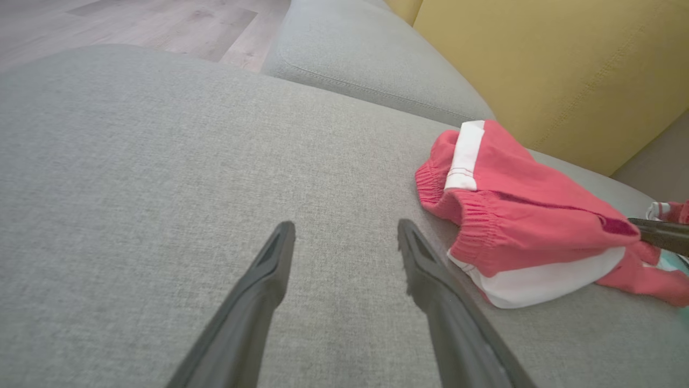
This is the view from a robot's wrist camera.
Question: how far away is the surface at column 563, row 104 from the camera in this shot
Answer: approx. 54.0 centimetres

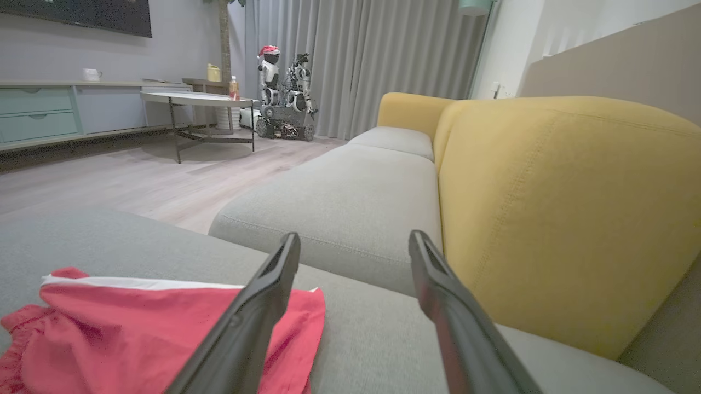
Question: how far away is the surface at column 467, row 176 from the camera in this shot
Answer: approx. 65.1 centimetres

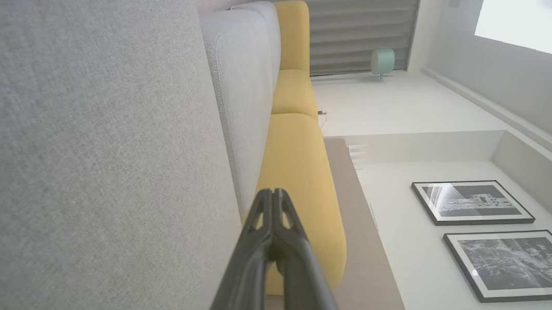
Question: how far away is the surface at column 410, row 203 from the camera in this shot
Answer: approx. 173.9 centimetres

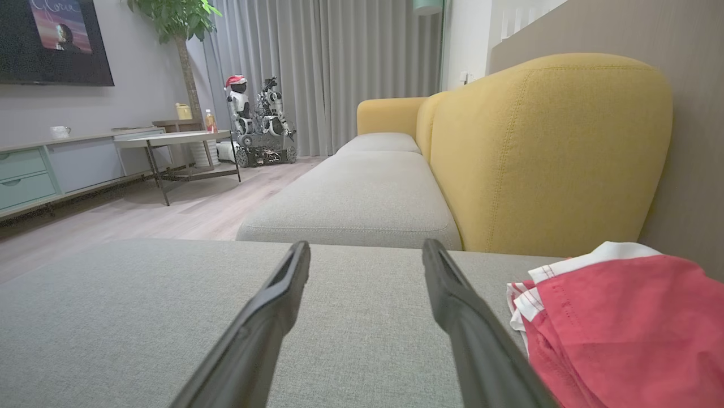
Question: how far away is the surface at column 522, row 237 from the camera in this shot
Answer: approx. 54.3 centimetres

